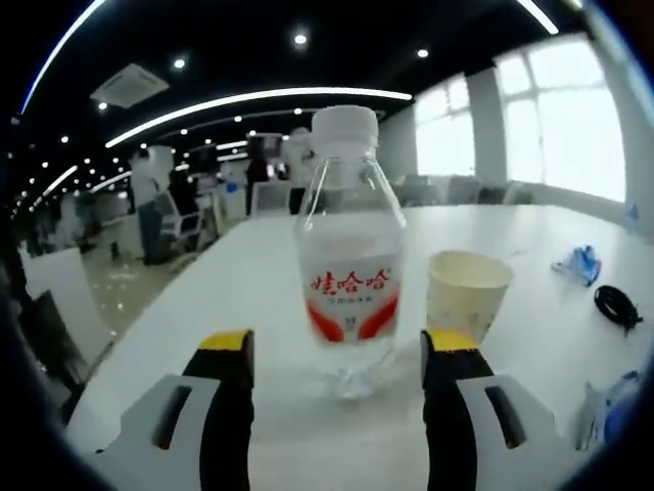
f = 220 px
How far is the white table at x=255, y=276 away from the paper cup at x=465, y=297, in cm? ~29.7 centimeters
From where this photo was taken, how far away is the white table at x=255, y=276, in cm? 32.6 centimeters.
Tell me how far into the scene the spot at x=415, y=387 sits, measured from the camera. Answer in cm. The camera is 12.4 centimeters from the spot at x=415, y=387.
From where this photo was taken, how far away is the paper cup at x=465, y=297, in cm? Close to 11.4 centimeters.
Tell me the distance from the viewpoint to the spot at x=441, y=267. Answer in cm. It's about 15.4 centimeters away.
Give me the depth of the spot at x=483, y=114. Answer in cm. It's about 210.6 centimeters away.
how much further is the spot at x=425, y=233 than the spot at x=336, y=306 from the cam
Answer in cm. Estimated 41.7 centimeters.
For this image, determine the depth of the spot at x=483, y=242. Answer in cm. Approximately 41.3 centimeters.
